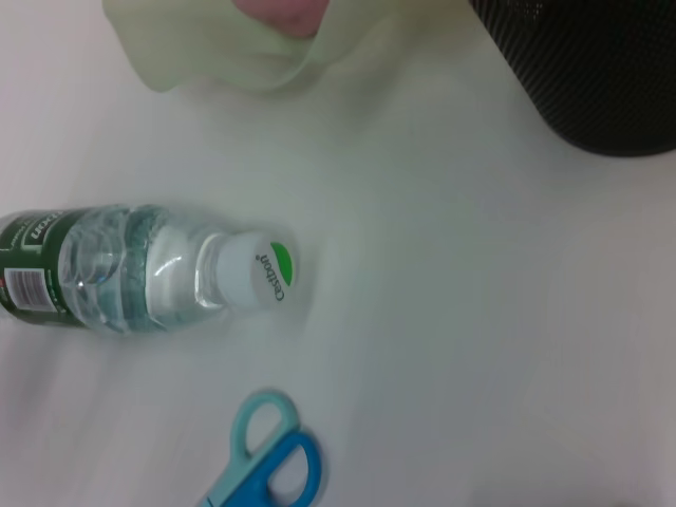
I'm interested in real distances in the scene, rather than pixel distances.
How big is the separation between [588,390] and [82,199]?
304mm

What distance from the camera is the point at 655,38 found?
0.160 meters

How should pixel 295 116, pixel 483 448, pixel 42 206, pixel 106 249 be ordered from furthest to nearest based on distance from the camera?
pixel 42 206 → pixel 295 116 → pixel 106 249 → pixel 483 448

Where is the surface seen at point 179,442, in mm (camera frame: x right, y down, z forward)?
(-77, 87, 298)

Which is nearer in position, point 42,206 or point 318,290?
point 318,290

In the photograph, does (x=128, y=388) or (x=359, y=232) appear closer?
(x=359, y=232)

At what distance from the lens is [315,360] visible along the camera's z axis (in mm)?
270

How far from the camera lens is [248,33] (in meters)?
0.314

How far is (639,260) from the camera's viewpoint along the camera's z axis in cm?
21.3

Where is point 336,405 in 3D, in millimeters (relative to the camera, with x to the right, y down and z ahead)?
(-4, 61, 259)

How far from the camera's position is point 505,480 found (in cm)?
21.8

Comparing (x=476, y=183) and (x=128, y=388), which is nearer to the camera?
(x=476, y=183)

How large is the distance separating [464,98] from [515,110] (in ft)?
0.077

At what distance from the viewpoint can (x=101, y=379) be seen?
0.338 m

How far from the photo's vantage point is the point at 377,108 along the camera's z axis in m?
0.286

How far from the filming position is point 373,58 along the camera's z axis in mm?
294

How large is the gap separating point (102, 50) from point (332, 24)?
235 millimetres

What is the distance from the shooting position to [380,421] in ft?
0.810

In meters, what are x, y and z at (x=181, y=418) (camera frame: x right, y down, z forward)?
(-0.077, 0.077, 0.301)

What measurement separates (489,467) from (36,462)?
0.836 ft

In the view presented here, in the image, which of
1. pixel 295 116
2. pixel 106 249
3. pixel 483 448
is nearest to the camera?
pixel 483 448

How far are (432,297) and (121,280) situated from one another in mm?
129

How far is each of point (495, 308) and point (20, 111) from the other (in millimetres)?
373
